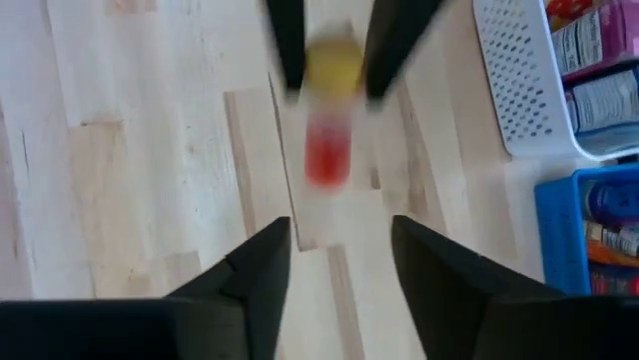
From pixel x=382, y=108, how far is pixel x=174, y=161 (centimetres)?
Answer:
That's roughly 19.8 cm.
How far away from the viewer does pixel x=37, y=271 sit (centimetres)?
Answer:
Close to 26.5 cm.
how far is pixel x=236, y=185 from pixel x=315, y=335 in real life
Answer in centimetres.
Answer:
Estimated: 15.5 cm.
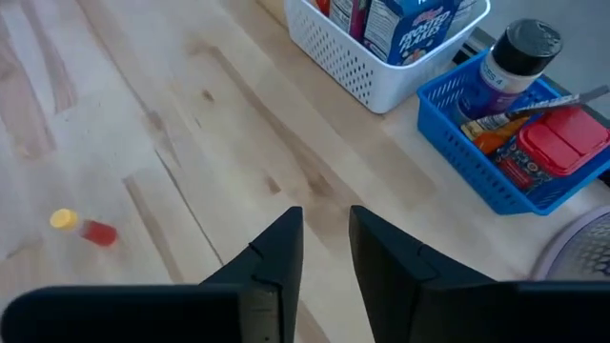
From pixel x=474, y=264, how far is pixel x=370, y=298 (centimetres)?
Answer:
That's roughly 24.6 cm.
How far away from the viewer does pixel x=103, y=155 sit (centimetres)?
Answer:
Close to 34.0 cm.
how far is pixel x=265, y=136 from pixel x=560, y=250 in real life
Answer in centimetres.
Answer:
Estimated: 30.4 cm.
